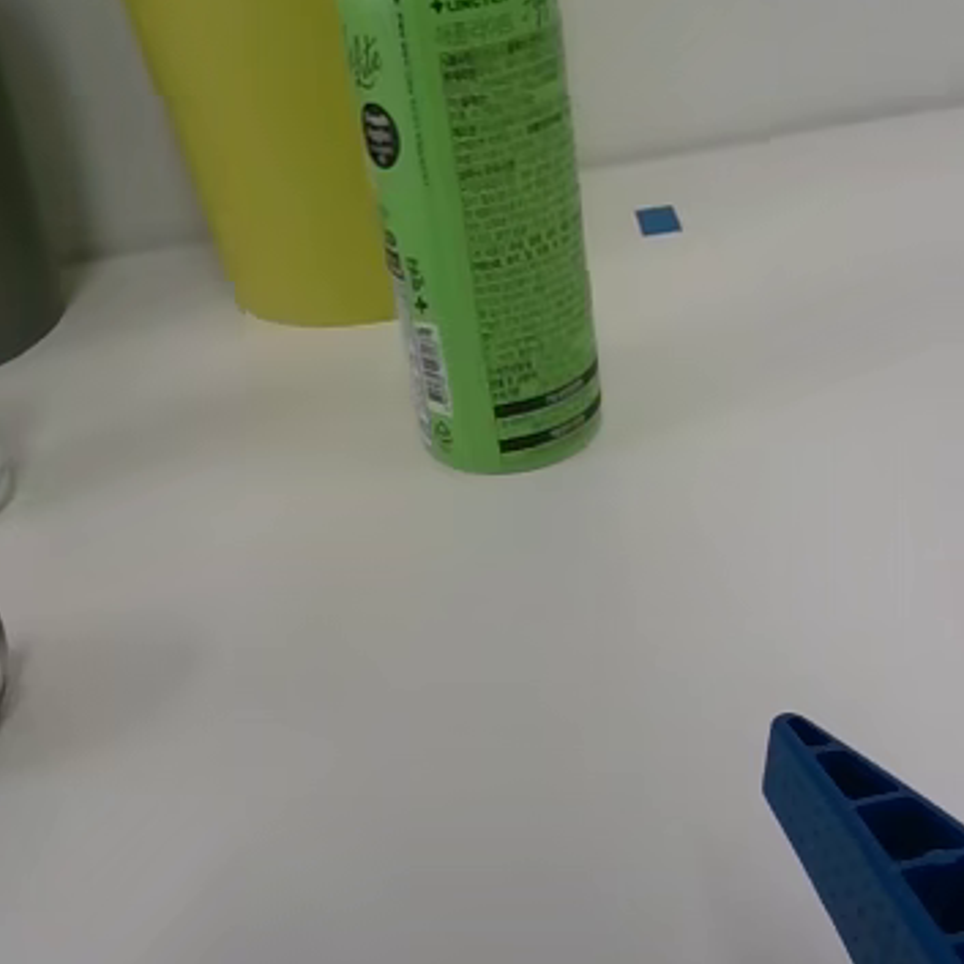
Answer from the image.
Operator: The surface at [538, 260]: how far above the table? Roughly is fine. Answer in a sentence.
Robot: Measured up from the table, the surface at [538, 260] is at 73 mm.
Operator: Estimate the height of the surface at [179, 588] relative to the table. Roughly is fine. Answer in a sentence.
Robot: The surface at [179, 588] is 0 mm above the table.
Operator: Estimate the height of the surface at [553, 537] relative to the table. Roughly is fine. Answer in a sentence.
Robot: Relative to the table, the height of the surface at [553, 537] is 0 mm.
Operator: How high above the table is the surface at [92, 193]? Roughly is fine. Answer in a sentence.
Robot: Measured up from the table, the surface at [92, 193] is at 39 mm.
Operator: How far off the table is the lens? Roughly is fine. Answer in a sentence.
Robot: The lens's height over the table is 192 mm.
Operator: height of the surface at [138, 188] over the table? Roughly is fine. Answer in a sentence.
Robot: Measured up from the table, the surface at [138, 188] is at 36 mm.
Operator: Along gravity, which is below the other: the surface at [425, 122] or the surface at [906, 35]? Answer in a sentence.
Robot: The one that's lower is the surface at [906, 35].
